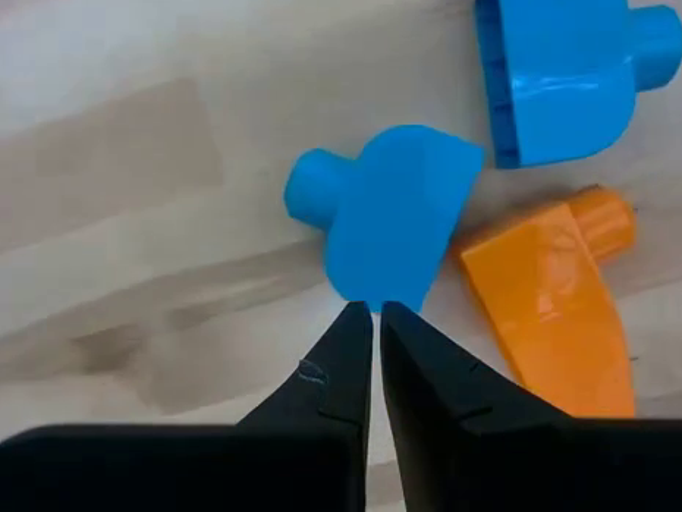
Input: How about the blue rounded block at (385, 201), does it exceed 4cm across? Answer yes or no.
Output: Yes.
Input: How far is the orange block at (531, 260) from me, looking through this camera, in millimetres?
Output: 156mm.
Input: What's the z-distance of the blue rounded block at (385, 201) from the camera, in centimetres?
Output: 15.6cm.
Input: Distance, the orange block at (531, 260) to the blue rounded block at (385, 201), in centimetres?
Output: 5.2cm.
